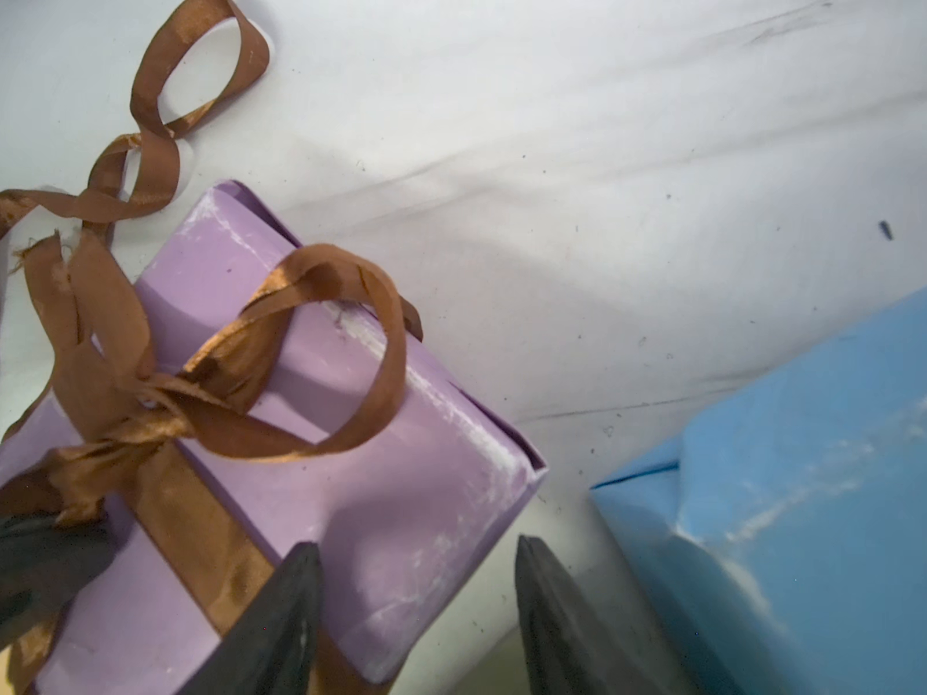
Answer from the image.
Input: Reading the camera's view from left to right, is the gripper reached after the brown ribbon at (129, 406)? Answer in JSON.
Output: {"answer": "yes"}
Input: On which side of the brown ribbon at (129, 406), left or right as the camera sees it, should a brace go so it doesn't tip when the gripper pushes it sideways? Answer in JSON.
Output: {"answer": "left"}
